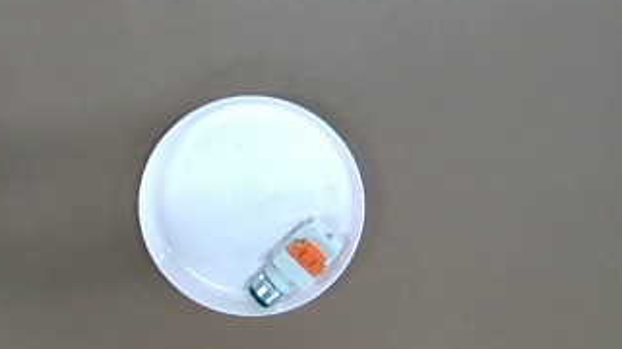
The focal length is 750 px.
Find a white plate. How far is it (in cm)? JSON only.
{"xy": [250, 165], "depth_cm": 62.1}
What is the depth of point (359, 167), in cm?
62.5
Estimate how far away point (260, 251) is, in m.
0.630
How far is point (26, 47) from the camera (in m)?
0.614
